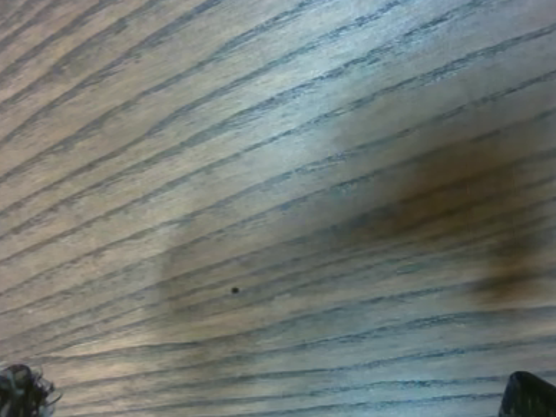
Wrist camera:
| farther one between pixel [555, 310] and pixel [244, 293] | pixel [244, 293] |
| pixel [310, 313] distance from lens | 5 inches |
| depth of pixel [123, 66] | 5 inches |
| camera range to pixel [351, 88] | 5 inches |
